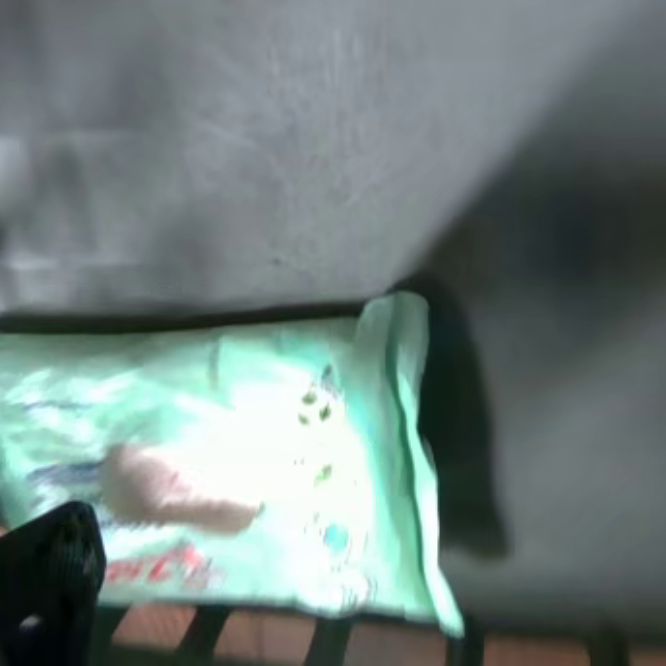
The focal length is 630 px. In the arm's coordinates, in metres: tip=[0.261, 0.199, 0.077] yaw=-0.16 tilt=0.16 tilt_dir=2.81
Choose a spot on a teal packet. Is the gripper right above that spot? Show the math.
Teal packet: pixel (229, 436)
Spot straight below the gripper: (424, 390)
Error right in the picture ≈ -0.043 m
Error up in the picture ≈ -0.014 m
Picture right, in the arm's axes = (cos(yaw), sin(yaw)) = (cos(-0.16), sin(-0.16)) = (0.987, -0.159)
Picture up, in the arm's axes = (-sin(yaw), cos(yaw)) = (0.159, 0.987)
Move = error right × picture right + error up × picture up = -0.043 × (0.987, -0.159) + (-0.014) × (0.159, 0.987) = (-0.045, -0.007) m
Target = tip + move = (0.261, 0.199) + (-0.045, -0.007) = (0.216, 0.192) m
Length of the move = √((-0.045)² + (-0.007)²) = 0.046 m
Lined up (within 0.02 m)? 0.046 ≥ 0.02, so no
